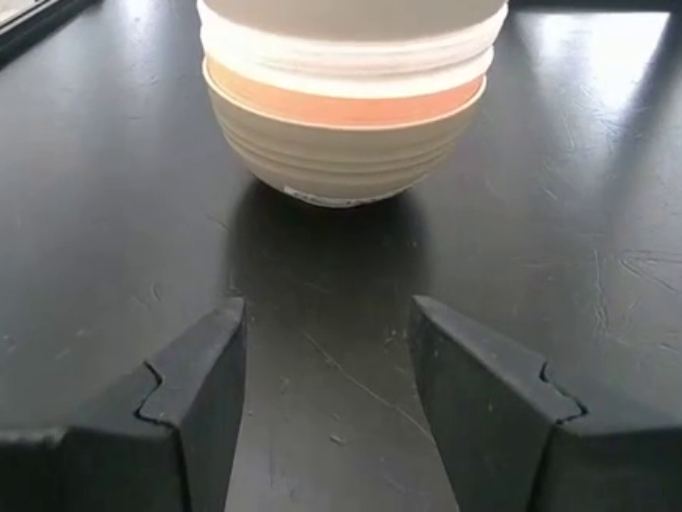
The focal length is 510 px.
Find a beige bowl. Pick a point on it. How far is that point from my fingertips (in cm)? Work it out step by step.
Where the fingertips would meet: pixel (331, 324), depth ~ 11.0 cm
Beige bowl: pixel (337, 166), depth ~ 24.3 cm
Forward = object depth - fingertip depth = 24.3 - 11.0 = 13.3 cm
Right of the fingertips ~ 1.5 cm
Down from the fingertips ~ -5.2 cm
Total distance = sqrt(forward**2 + right**2 + down**2) = sqrt(13.3**2 + 1.5**2 + (-5.2)**2) = 14.4 cm
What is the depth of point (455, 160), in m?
0.344
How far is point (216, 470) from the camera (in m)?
0.077
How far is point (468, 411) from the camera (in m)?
0.079
